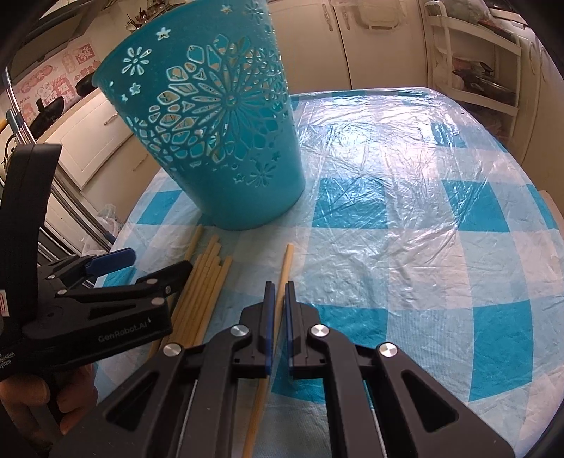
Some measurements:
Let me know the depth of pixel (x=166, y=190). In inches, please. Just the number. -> 10.1
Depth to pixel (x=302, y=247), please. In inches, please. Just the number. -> 5.8
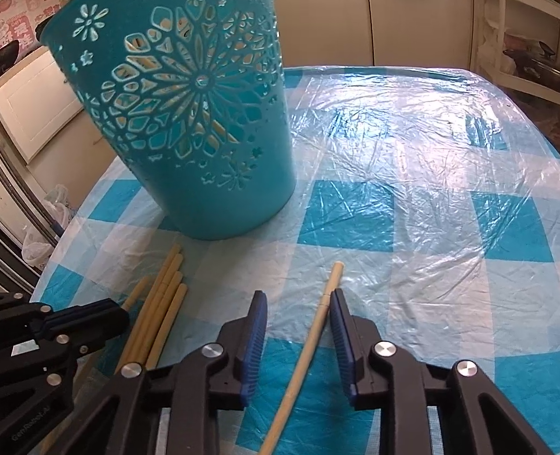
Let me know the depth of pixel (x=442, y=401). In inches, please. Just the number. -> 2.3
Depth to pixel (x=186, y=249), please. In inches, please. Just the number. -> 6.8
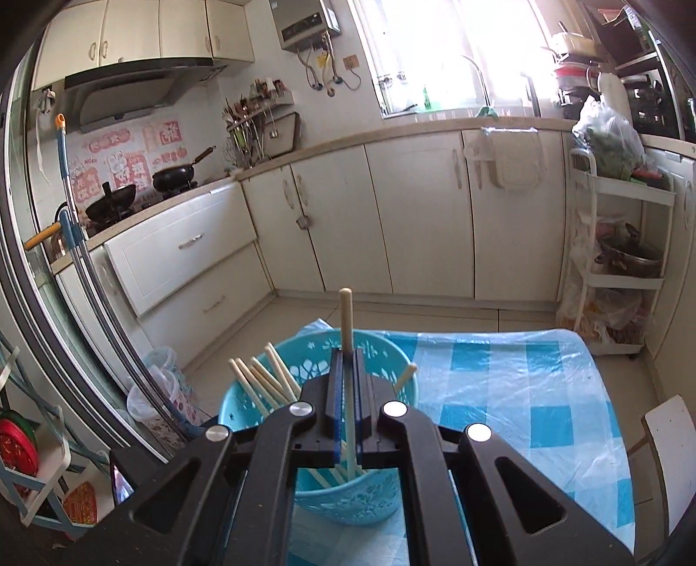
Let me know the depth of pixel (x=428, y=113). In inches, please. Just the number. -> 45.9
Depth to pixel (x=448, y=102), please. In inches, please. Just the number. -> 43.1
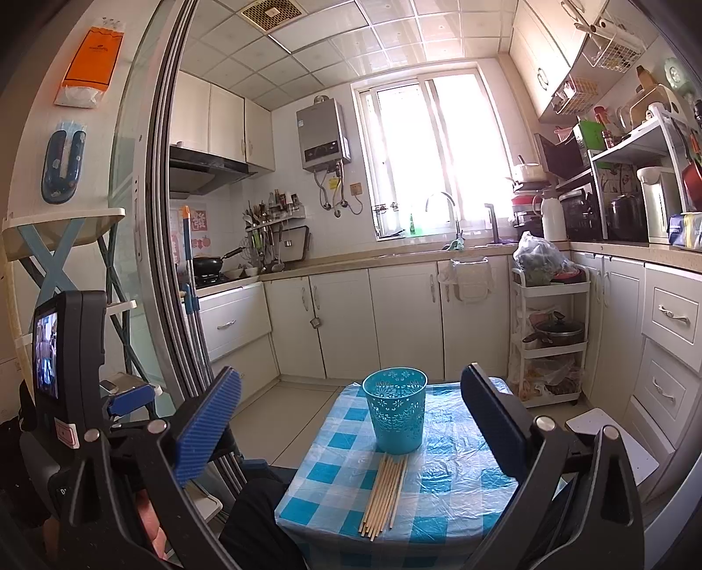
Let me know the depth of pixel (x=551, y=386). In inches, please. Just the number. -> 38.2
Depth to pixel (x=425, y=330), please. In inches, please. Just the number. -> 54.5
